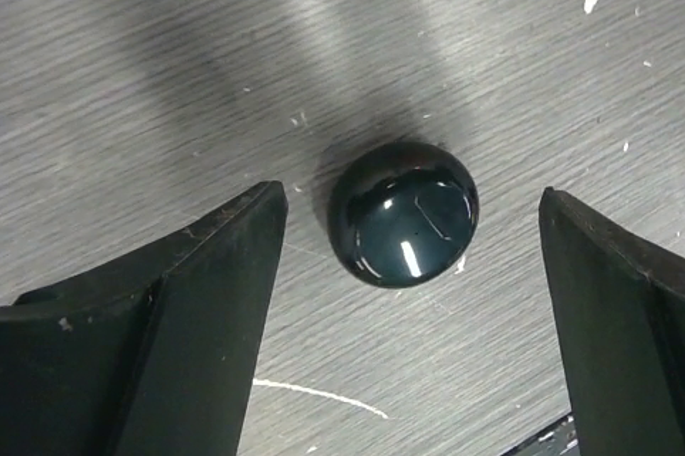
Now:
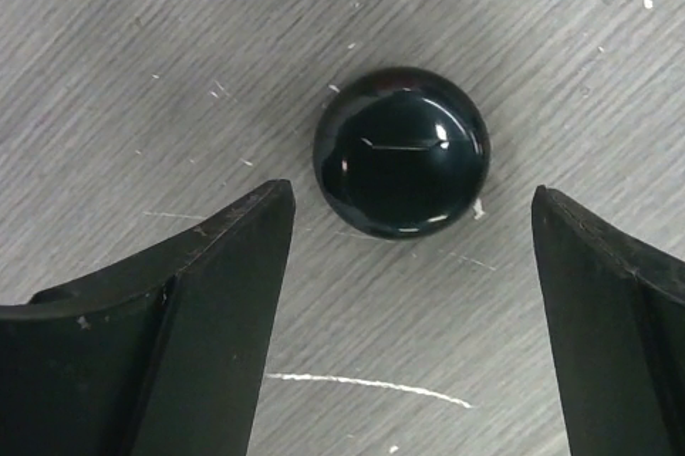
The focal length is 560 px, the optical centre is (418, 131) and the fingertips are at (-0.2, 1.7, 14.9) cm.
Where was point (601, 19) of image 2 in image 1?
[596, 149]
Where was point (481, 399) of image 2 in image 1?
[397, 413]
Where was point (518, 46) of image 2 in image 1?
[538, 152]
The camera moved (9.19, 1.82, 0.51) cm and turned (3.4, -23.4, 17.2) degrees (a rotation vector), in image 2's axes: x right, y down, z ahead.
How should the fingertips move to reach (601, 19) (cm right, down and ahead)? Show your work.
Match in image 1: (596, 149)
Lens distortion: small
With the camera's turn undone = (596, 149) rotated by (-3.4, 23.4, -17.2) degrees = (904, 83)
Parallax in x = 904 - 601 = 303 px
Pixels from centre = 904 - 418 = 486 px
Depth = (focal length * move right - pixels from centre * move ahead) / parallax = (560 * 9.19 - 486 * 0.51) / 303 = (5146.4 - 247.86) / 303 = 4898.54 / 303 = 16.2 cm
Right of the camera = (x - centre x) * depth / focal length = (601 - 418) * 16.2 / 560 = 5.3 cm
Down from the camera = (y - centre y) * depth / focal length = (19 - 131) * 16.2 / 560 = -3.2 cm
Offset = (right, down, depth) - fingertips = (5.3, -3.2, 16.2) - (-0.2, 1.7, 14.9) = (5.5, -4.9, 1.3) cm
Would the fingertips close on that exact spot? no
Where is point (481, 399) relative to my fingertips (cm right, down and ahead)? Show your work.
Match in image 1: (397, 413)
Lens distortion: small
With the camera's turn undone = (397, 413) rotated by (-3.4, 23.4, -17.2) degrees = (743, 445)
Parallax in x = 743 - 481 = 262 px
Pixels from centre = 743 - 418 = 325 px
Depth = (focal length * move right - pixels from centre * move ahead) / parallax = (560 * 9.19 - 325 * 0.51) / 262 = (5146.4 - 165.75) / 262 = 4980.65 / 262 = 19.0 cm
Right of the camera = (x - centre x) * depth / focal length = (481 - 418) * 19.0 / 560 = 2.1 cm
Down from the camera = (y - centre y) * depth / focal length = (399 - 131) * 19.0 / 560 = 9.1 cm
Offset = (right, down, depth) - fingertips = (2.1, 9.1, 19.0) - (-0.2, 1.7, 14.9) = (2.3, 7.4, 4.1) cm
Would the fingertips close on that exact spot? no
